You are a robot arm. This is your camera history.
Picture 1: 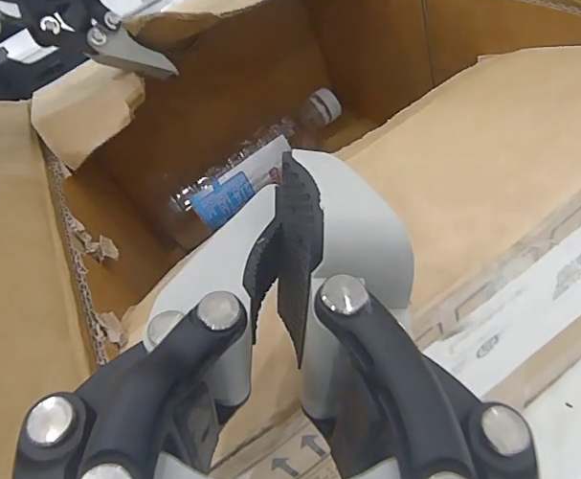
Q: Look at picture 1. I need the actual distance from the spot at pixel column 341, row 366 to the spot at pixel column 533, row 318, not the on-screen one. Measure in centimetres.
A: 11.4
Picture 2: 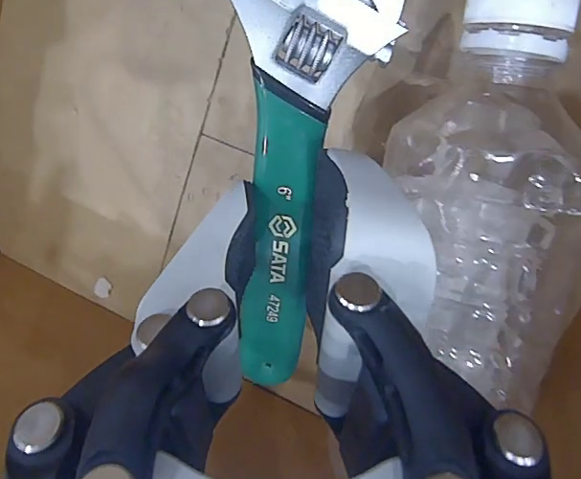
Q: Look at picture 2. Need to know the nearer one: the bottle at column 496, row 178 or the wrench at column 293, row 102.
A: wrench
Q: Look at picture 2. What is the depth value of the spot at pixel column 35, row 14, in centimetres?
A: 19.8
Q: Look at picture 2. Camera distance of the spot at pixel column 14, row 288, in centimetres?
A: 24.3
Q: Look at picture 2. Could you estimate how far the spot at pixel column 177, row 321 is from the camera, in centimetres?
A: 8.4
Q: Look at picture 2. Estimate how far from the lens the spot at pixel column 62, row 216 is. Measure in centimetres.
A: 23.6
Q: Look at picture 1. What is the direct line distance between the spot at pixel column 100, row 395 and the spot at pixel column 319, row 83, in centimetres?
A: 35.1
